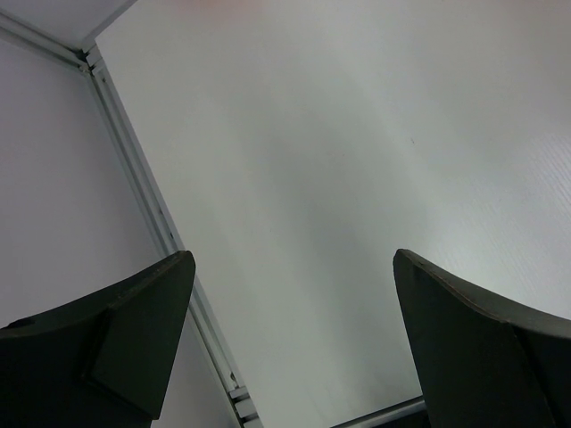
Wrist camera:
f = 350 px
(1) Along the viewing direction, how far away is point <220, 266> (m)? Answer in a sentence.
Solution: The z-distance from the camera to point <220, 266> is 0.502 m.
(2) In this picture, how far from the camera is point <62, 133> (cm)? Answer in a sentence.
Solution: The distance from the camera to point <62, 133> is 52.7 cm.
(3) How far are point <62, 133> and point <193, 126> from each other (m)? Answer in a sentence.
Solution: The vector from point <62, 133> to point <193, 126> has a length of 0.204 m.
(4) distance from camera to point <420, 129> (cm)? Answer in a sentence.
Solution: Point <420, 129> sits 41.6 cm from the camera.
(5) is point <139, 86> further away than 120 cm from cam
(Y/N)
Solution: N
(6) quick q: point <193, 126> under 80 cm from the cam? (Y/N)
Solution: Y
